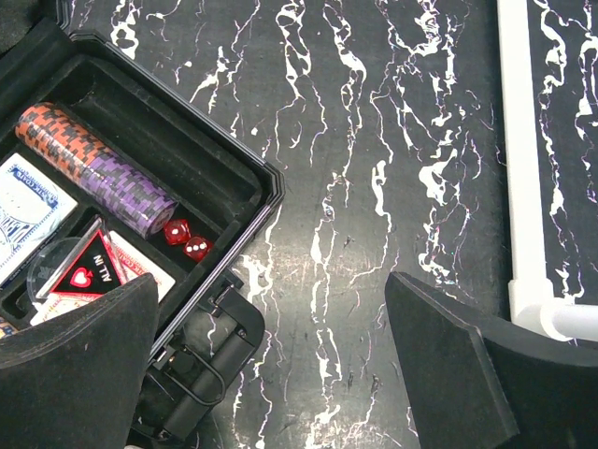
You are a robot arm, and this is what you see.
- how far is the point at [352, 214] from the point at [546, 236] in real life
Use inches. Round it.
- Straight line: 7 in.
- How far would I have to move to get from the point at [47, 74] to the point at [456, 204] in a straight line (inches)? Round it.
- ~15 in
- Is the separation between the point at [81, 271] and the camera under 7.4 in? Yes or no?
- No
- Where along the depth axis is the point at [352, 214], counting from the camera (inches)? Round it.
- It's 15 in away.
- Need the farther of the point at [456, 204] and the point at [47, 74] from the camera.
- The point at [456, 204] is farther.
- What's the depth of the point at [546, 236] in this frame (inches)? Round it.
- The depth is 16 in.
